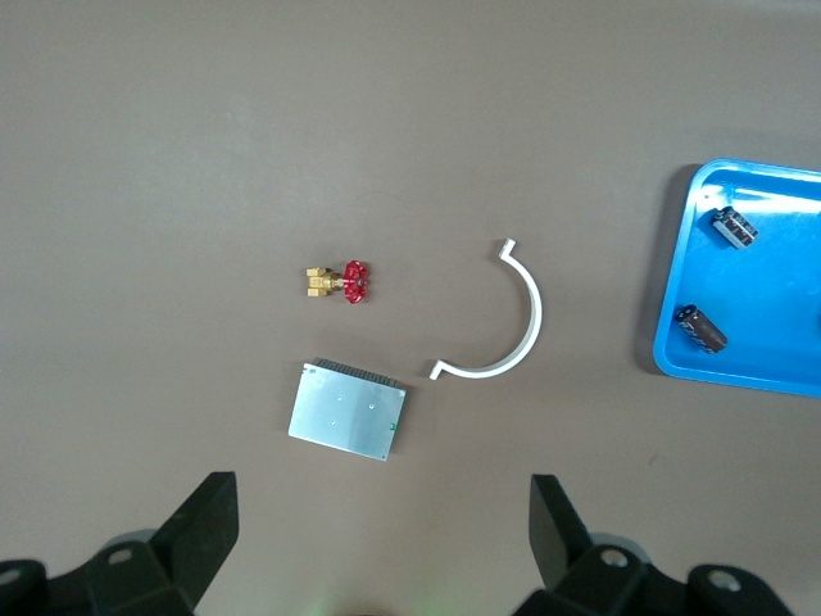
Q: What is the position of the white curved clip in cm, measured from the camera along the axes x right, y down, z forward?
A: 7.1, 7.4, 62.4
